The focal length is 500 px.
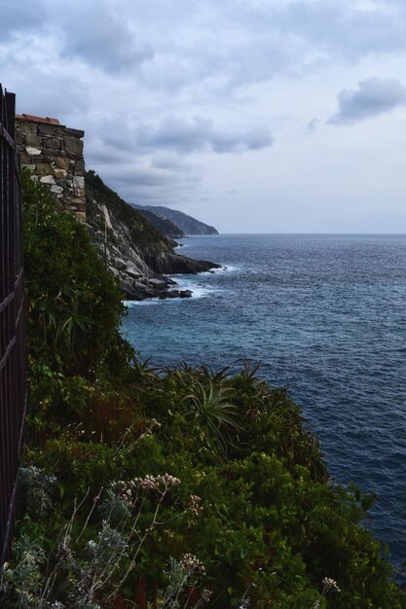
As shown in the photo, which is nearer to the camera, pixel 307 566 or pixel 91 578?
pixel 91 578

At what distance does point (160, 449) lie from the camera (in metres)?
4.86

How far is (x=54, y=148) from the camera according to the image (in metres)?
9.73

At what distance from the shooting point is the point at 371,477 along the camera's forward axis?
54.5 ft

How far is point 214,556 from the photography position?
373 centimetres

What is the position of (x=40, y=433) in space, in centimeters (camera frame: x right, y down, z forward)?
(-175, 139, 539)

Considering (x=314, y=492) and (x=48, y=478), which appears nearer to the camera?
(x=48, y=478)

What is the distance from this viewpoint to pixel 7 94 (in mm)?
3672

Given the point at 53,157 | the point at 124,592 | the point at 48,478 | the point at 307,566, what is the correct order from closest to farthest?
the point at 124,592 < the point at 48,478 < the point at 307,566 < the point at 53,157

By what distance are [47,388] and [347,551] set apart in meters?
3.89

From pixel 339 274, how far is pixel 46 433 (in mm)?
76876

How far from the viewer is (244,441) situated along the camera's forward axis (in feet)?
25.8

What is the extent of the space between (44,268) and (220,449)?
12.0 ft

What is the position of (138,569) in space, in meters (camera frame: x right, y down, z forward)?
(-0.44, 1.81, 3.43)

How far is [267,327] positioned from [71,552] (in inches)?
1390

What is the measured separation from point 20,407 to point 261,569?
7.78ft

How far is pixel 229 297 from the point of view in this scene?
168 feet

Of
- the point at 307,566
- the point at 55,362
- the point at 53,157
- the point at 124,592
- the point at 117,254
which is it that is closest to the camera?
the point at 124,592

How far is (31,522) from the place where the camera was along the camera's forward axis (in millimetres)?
3504

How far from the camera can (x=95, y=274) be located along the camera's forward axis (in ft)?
25.7

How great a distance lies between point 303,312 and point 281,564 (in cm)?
4149

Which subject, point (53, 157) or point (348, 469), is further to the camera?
point (348, 469)

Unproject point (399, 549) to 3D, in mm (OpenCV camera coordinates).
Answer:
(5199, 6473, 13273)
